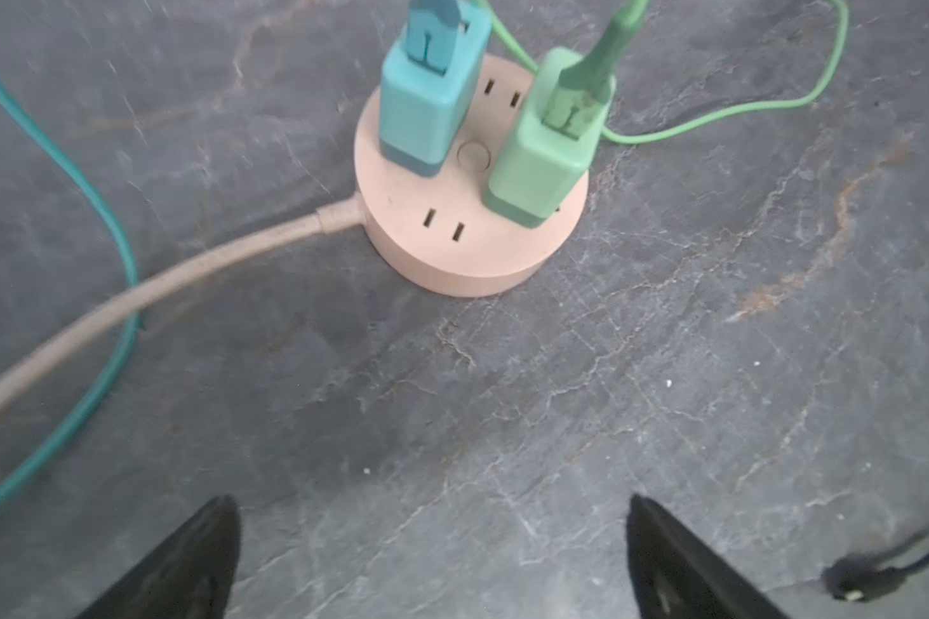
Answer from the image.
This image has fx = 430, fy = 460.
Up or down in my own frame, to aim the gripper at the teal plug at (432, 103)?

up

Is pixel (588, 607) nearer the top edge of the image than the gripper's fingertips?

no

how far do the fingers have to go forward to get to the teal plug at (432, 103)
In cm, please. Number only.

8

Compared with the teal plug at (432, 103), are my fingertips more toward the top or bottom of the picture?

bottom

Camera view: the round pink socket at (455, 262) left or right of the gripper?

right

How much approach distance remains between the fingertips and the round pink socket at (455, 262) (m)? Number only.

0.09

